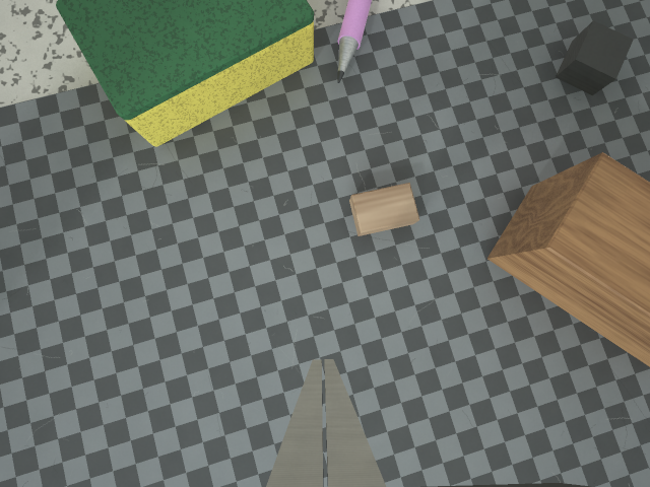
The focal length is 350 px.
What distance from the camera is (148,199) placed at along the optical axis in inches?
7.89

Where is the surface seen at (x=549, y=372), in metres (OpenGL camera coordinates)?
(0.124, -0.071, -0.194)

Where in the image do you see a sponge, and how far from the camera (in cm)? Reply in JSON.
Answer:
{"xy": [187, 55], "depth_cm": 17.1}

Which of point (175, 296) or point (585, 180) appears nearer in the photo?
point (585, 180)

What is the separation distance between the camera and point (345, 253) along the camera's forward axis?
0.655 ft

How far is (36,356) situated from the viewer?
0.188 metres

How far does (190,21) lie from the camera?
0.174 m

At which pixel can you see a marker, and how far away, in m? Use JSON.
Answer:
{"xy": [351, 32], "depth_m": 0.203}

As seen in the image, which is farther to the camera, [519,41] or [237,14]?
[519,41]

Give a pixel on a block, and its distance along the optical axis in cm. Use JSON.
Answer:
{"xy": [384, 209], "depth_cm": 18.9}

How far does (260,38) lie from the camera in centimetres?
17.3

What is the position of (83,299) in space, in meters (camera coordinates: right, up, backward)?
(-0.131, -0.031, -0.192)

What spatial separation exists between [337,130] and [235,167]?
64mm

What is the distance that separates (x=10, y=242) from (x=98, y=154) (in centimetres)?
6.7

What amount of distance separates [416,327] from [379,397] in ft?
0.140

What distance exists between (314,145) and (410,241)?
8.0cm

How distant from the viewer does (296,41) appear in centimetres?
18.6

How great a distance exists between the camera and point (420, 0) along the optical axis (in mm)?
223

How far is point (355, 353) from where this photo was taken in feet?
0.632

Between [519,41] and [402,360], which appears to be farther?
[519,41]
